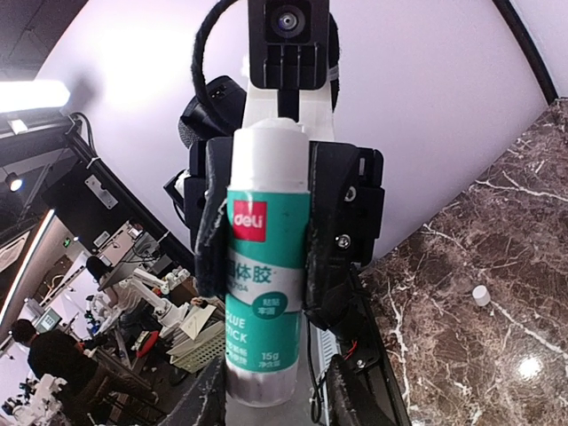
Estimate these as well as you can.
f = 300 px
is the glue stick over 36 mm wide
(Y/N) N.
How far apart, point to point, are the glue stick at (267, 194) and the small white round cap at (480, 293)? 434 mm.
If you measured from the camera, would the glue stick or the small white round cap at (480, 293) be closer? The glue stick.
